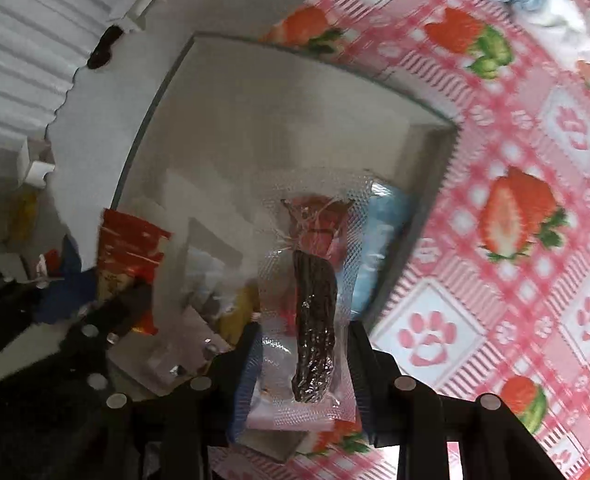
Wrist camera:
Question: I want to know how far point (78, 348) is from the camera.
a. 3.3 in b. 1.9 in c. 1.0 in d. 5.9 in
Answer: a

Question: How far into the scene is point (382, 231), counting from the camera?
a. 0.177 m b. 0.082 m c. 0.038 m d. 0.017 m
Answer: a

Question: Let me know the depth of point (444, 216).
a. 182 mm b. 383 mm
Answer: a

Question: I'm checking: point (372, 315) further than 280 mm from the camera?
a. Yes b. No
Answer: b

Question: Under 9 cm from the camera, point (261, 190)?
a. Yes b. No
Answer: b

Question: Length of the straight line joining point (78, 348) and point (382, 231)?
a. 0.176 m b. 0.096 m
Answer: a

